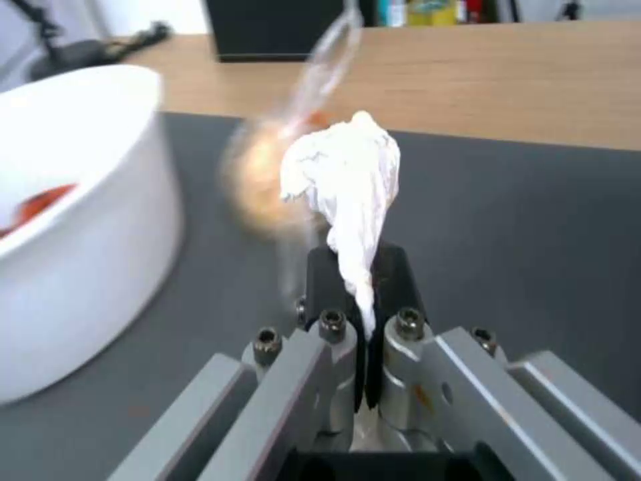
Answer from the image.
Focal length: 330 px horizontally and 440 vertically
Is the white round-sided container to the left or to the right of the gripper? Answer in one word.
Left

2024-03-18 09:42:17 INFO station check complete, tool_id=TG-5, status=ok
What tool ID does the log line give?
The tool ID in the log line is TG-5.

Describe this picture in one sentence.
A robot gripper holds a crumpled white tissue above a dark grey surface, with a white container on the left and a blurry clear bag behind.

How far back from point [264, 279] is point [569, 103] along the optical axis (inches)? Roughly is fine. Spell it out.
Three inches

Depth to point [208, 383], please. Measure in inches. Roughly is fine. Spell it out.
Three inches

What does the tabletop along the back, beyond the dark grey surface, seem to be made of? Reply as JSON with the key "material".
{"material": "wood"}

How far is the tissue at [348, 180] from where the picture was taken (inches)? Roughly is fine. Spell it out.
Five inches

